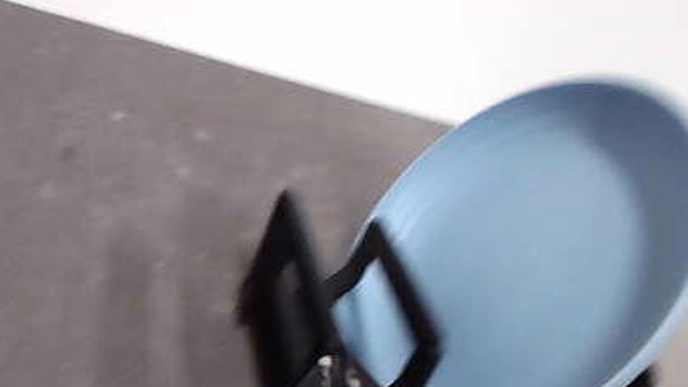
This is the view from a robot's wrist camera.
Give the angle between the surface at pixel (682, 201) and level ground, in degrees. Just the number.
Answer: 90
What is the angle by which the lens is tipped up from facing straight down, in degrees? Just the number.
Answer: 67
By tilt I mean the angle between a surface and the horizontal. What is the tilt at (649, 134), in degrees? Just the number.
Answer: 79
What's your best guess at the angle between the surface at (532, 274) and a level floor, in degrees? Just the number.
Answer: 64
